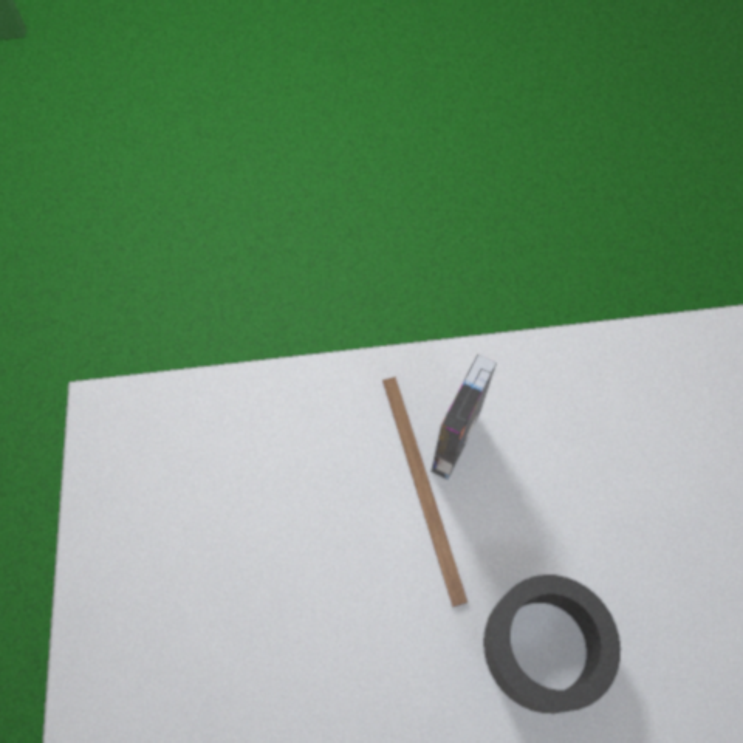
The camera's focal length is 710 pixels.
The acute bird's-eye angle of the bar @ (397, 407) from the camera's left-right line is 75°.
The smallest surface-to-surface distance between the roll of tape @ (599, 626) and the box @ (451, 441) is 0.12 m.
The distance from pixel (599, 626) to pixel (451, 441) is 0.20 m.
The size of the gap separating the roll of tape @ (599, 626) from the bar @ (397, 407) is 0.02 m.
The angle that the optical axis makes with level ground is 62°.
